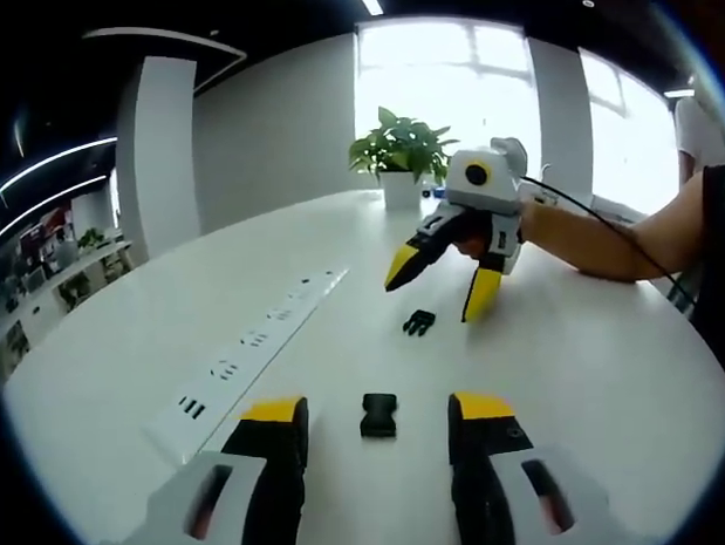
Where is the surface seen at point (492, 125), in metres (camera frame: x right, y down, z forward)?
(1.150, -1.339, 1.730)

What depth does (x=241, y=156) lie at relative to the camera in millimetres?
2237

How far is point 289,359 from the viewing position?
7.04 inches

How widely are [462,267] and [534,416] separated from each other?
24.1 cm

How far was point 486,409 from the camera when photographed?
0.08 m

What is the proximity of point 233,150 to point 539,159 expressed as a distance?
3.07 metres

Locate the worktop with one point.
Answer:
(595, 375)

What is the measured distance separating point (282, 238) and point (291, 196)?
1.98 meters

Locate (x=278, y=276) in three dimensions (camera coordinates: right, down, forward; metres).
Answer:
(-0.117, 0.004, 0.331)

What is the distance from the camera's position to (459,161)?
0.20 meters

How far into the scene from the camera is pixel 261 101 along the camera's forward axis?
197.9cm

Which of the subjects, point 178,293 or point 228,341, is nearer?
point 228,341

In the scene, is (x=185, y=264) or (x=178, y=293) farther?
(x=185, y=264)

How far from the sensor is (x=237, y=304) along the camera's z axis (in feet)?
0.86

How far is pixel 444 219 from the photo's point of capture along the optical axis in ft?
0.78

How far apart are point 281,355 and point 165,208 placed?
227.4 centimetres

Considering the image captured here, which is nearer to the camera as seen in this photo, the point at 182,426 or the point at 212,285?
the point at 182,426

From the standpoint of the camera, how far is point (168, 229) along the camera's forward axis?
1.67 meters
